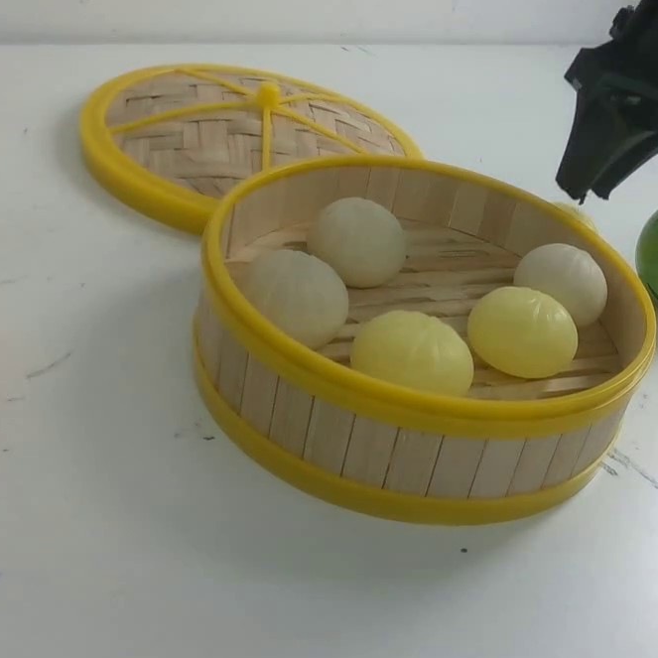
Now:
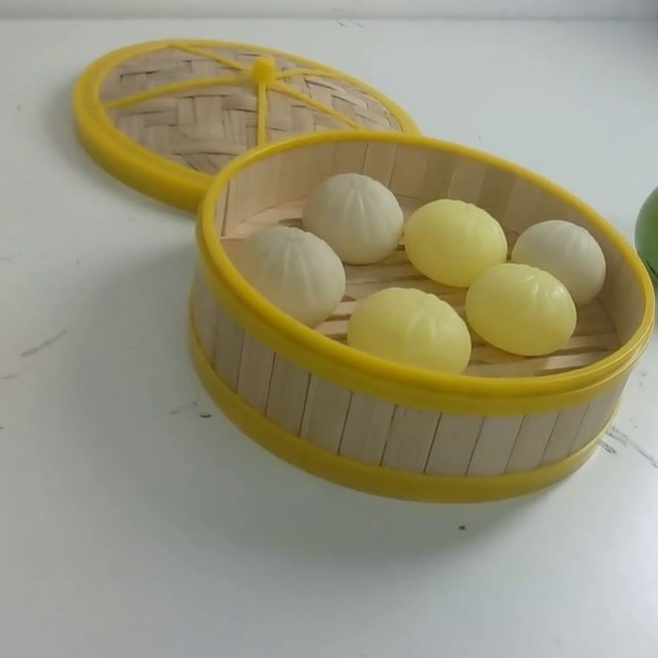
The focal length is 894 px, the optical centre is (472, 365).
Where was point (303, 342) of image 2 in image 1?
[306, 365]
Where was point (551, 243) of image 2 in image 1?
[553, 266]
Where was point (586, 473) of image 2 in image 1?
[587, 496]
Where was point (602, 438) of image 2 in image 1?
[604, 460]
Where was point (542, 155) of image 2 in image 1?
[543, 178]
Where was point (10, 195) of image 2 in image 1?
[16, 218]
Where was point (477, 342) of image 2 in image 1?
[480, 365]
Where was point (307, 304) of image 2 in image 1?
[310, 326]
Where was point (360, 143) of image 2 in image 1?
[364, 167]
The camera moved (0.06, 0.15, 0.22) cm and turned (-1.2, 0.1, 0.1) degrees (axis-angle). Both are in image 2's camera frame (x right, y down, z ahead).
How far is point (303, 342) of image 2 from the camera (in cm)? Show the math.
In image 1: (306, 365)
Lens distortion: small
Corrected for the turn = (306, 365) rotated by (1.2, -0.1, -0.1) degrees = (304, 347)
Disparity in y = 347 - 342 = 5 px, too small to triangulate
Estimated depth ~ 35.1 cm
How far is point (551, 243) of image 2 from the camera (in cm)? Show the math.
In image 1: (553, 266)
Lens distortion: small
Corrected for the turn = (553, 266) rotated by (1.2, -0.1, -0.1) degrees = (551, 247)
Disparity in y = 247 - 243 = 4 px, too small to triangulate
Estimated depth ~ 46.1 cm
